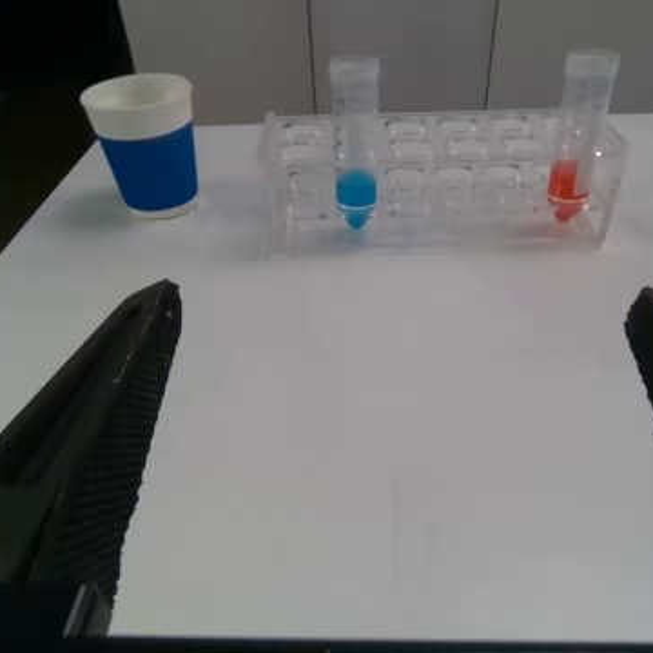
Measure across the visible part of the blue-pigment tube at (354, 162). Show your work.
Actual size ≈ 11.1 cm
Edge pixels: (354, 57), (354, 229)
Apparent size = 229 − 57 = 172 px
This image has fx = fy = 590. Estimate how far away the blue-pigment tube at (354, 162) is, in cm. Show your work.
Distance = focal length × actual size ÷ apparent size = 590 × 11.1 ÷ 172 = 38.1 cm
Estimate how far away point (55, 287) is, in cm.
39.9
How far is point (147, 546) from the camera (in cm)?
25.0
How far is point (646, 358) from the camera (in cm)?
11.0
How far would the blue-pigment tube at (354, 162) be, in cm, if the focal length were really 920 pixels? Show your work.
Distance = focal length × actual size ÷ apparent size = 920 × 11.1 ÷ 172 = 59.4 cm
